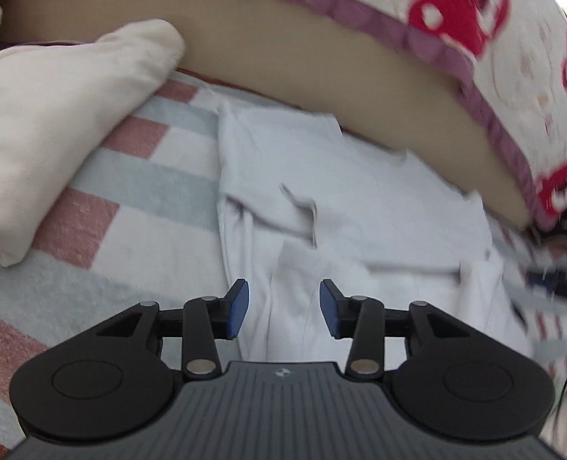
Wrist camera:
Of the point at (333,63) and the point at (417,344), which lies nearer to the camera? The point at (417,344)
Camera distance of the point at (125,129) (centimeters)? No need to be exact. 26 cm
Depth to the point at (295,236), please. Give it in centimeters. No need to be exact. 26 cm
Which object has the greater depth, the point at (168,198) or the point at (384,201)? The point at (384,201)
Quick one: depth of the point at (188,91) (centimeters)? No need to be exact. 35 cm
